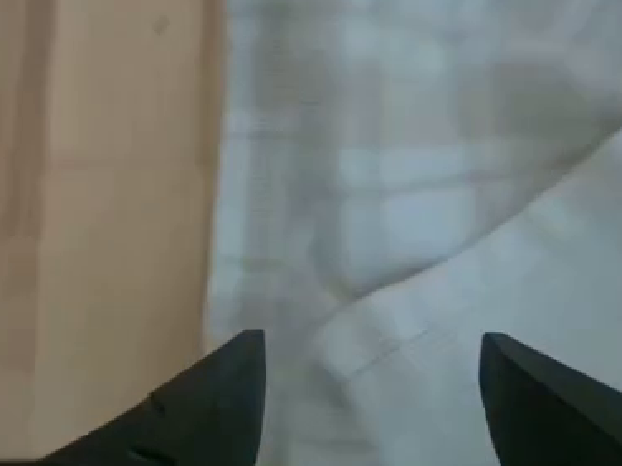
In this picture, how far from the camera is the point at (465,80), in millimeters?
152 mm
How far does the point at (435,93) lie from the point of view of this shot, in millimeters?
152 mm
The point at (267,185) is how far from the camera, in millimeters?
153 mm
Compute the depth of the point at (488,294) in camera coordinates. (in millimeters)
141 mm
